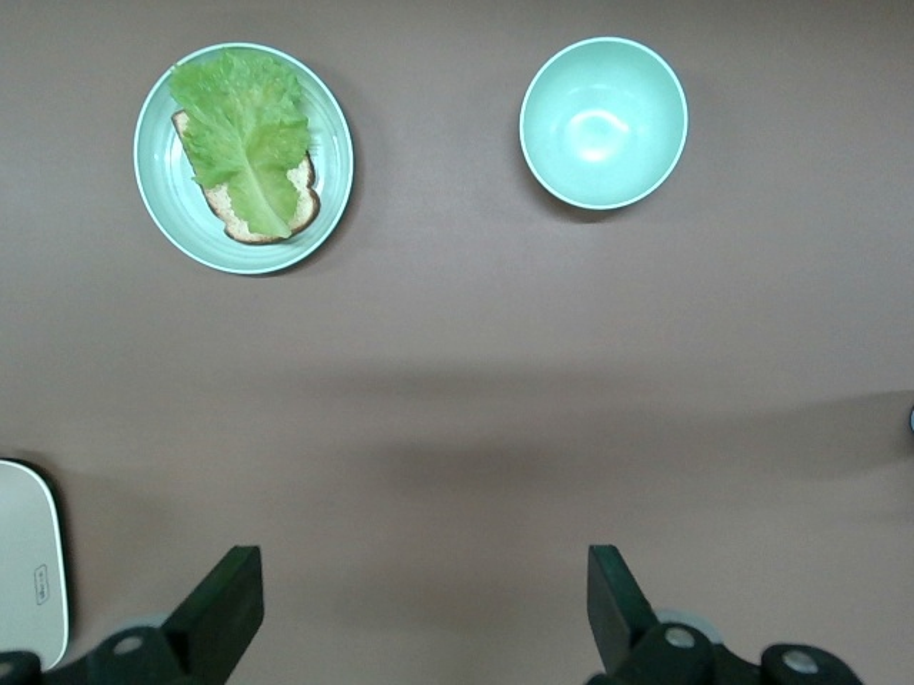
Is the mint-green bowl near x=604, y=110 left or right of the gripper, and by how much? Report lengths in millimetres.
Around 136 mm right.
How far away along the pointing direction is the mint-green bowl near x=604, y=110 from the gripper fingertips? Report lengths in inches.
Around 13.5 in forward.
